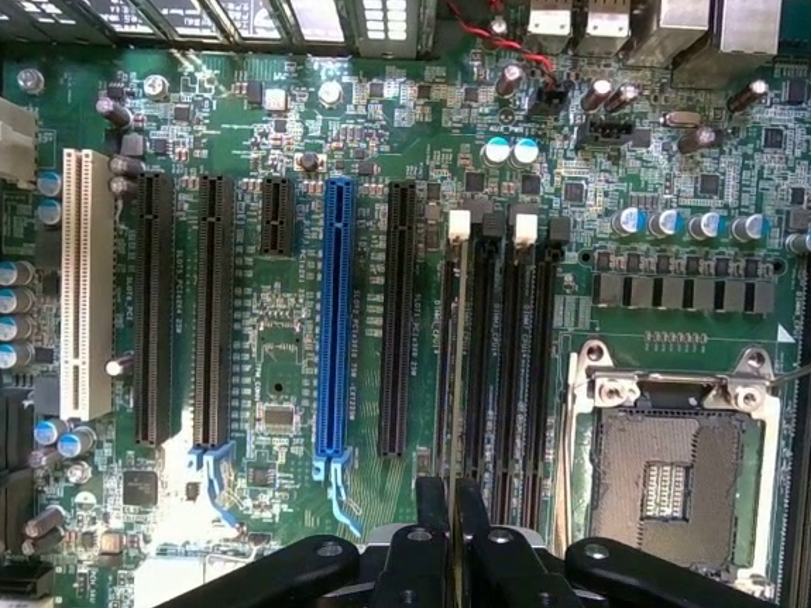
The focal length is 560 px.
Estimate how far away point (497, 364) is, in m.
0.189
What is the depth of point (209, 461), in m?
0.178
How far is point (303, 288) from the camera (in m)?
0.190
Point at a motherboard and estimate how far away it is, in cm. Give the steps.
Pixel: (329, 282)
Opposite edges: (11, 346), (801, 329)
Apparent size = sqrt((801 - 11)^2 + (346 - 329)^2) = 790 px
Physical size ≈ 26.8 cm
Distance = focal length * physical size / apparent size = 560 * 26.8 / 790 = 19.0 cm
